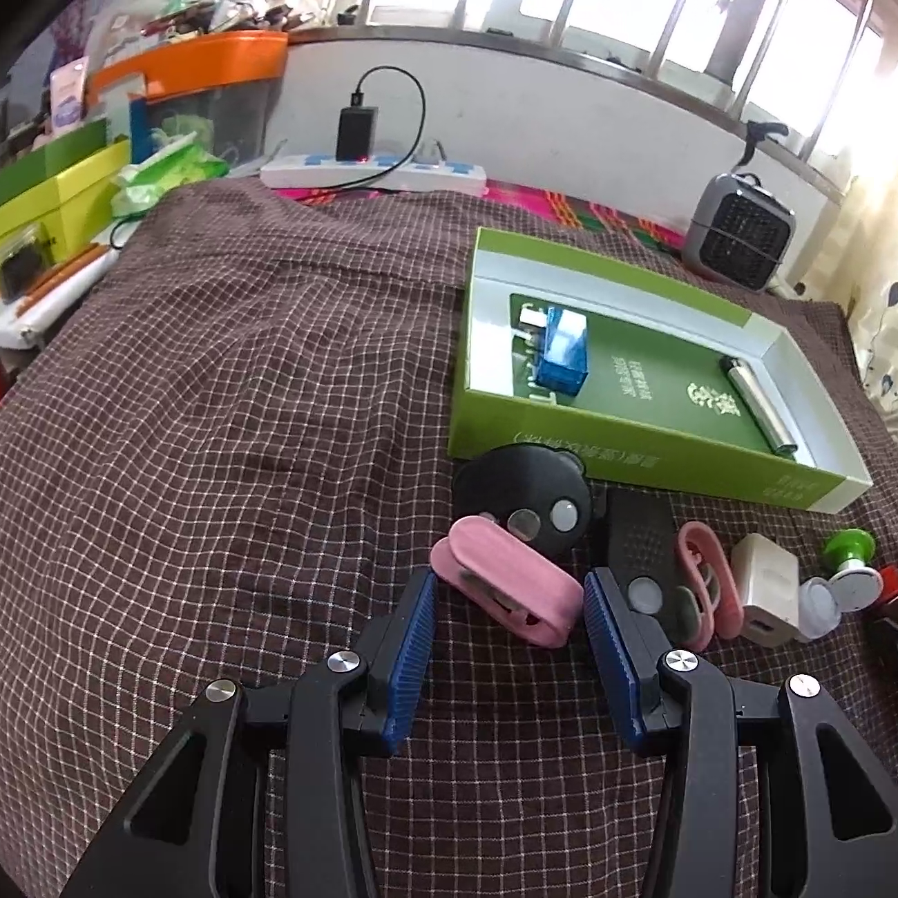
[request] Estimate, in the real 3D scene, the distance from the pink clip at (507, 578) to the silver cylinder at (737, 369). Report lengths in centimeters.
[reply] 22.1 cm.
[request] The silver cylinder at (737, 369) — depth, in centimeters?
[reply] 24.6 cm.
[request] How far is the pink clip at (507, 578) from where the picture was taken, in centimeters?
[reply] 11.7 cm.
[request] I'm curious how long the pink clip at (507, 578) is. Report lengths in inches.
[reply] 1.8 in.
